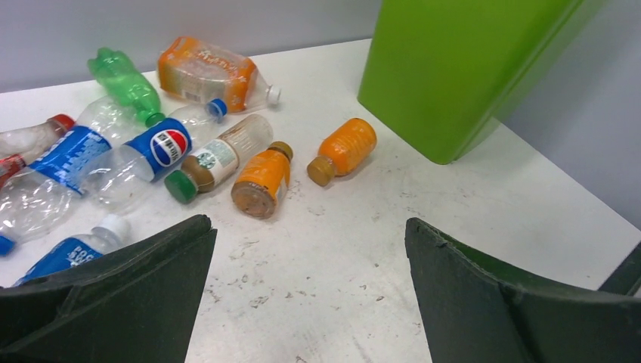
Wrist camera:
Q1. Would a rule saying the gripper must be to the right of the orange bottle near column 345, row 147, in the camera's view, be satisfied?
A1. no

Q2. Reading this image like a line of Arabic text, which would you reach first, the Pocari Sweat bottle near column 41, row 192 or the orange bottle near column 345, row 147?
A2. the orange bottle

